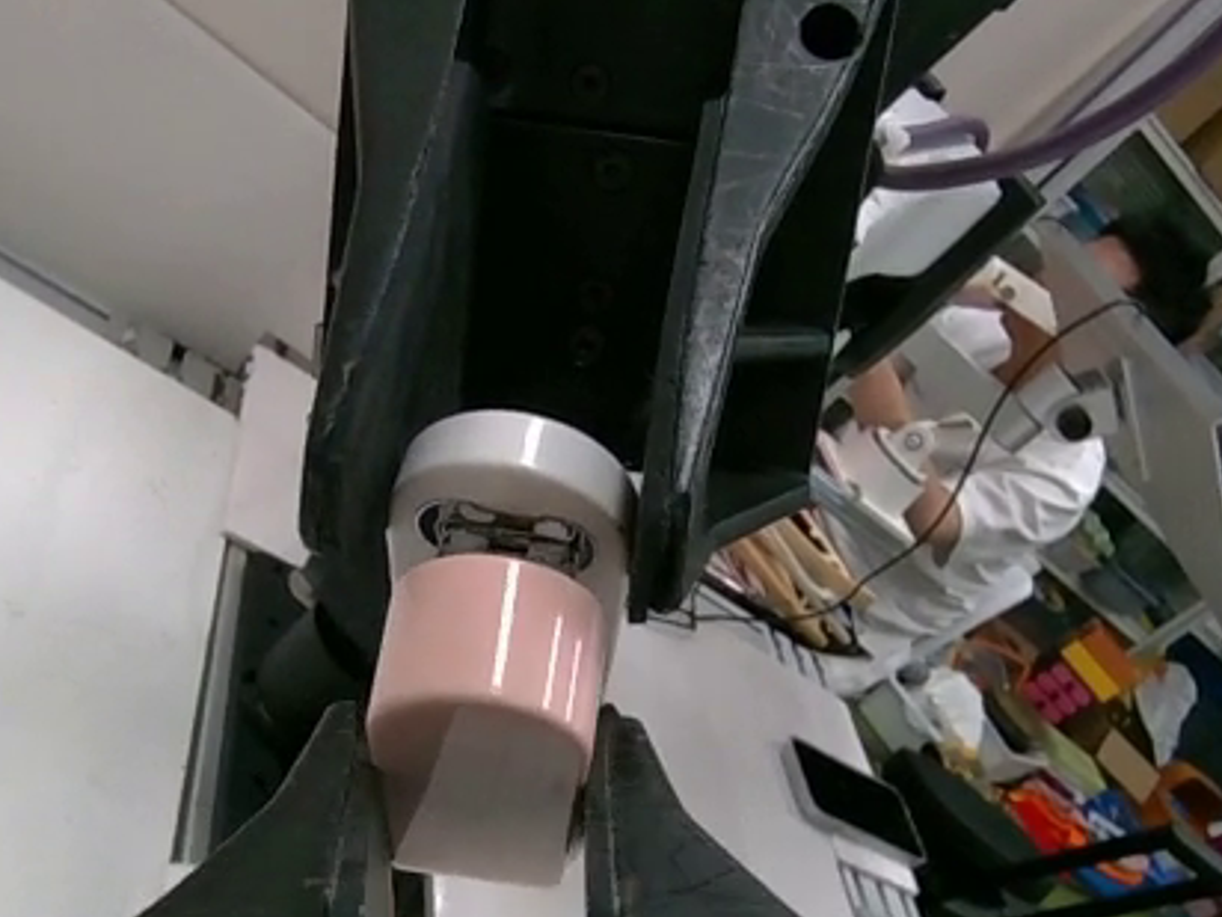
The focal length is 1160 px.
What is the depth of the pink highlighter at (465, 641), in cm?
11.8
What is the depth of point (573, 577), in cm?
11.8
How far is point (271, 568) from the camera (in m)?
0.608
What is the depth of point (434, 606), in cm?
11.3
